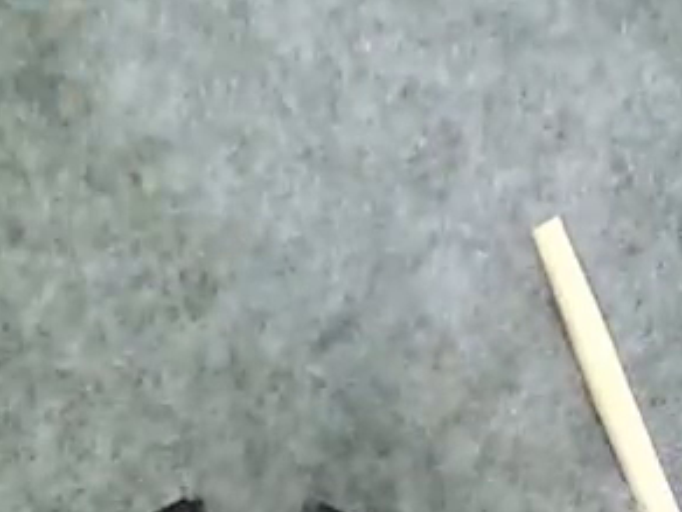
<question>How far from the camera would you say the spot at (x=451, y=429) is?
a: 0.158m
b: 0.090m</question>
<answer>a</answer>
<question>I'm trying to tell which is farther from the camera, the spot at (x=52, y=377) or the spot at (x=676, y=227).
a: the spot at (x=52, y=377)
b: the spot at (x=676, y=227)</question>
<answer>b</answer>
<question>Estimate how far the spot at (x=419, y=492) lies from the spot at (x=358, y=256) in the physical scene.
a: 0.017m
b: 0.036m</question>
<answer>b</answer>
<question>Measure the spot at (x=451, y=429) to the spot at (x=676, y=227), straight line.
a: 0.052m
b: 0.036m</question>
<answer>a</answer>
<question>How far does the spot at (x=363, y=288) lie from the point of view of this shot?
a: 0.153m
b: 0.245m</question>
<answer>a</answer>
